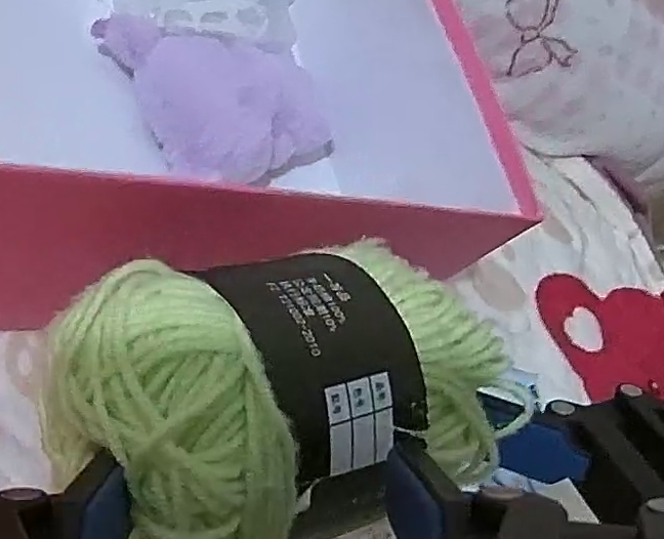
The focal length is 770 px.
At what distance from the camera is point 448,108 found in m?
0.357

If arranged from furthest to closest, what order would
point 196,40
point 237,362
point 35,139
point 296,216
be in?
point 196,40 → point 35,139 → point 296,216 → point 237,362

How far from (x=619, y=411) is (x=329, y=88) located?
267 mm

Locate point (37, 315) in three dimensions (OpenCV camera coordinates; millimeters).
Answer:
(-104, 16, 258)

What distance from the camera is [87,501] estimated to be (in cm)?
10.8

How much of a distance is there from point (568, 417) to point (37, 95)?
255 millimetres

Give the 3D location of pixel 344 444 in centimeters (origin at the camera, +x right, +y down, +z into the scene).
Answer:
(0.3, 3.7, 15.9)

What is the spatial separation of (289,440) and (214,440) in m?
0.015

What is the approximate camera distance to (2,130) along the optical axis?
0.982 feet

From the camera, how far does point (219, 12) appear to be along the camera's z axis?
0.375 meters

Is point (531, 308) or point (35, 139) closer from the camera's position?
point (35, 139)

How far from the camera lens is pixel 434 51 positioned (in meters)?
0.364

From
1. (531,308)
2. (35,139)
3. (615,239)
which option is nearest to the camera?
(35,139)

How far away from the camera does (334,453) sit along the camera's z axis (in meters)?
0.158

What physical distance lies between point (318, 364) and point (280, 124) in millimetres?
216

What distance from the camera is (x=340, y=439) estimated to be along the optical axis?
0.159 m

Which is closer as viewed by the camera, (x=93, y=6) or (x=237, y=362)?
(x=237, y=362)

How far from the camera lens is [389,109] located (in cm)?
38.6

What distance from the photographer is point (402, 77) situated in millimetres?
380

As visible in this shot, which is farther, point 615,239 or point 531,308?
point 615,239

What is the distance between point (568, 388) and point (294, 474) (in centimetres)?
33.4

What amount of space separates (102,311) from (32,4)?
250 millimetres

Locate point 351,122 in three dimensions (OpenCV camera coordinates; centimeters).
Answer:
(1.1, -7.8, 40.7)
